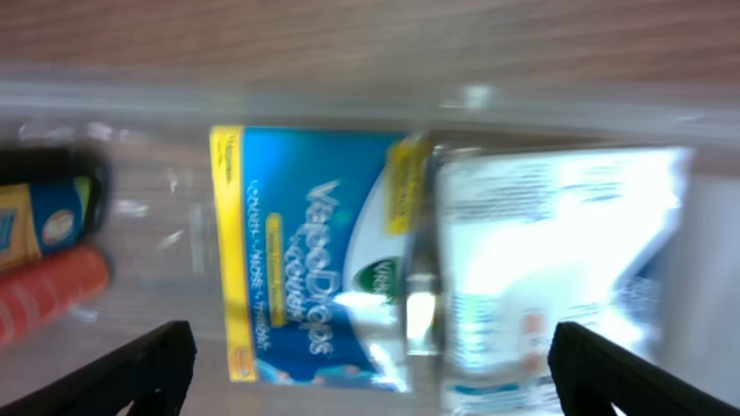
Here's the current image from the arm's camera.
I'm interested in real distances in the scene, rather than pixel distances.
distance the spot at (214, 299) to the spot at (131, 319): 51 millimeters
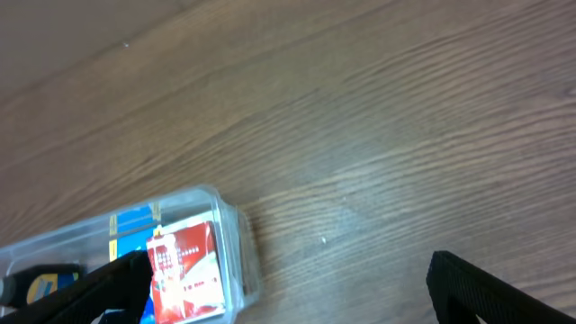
distance the spot at (270, 299) to the spot at (352, 22): 384 millimeters
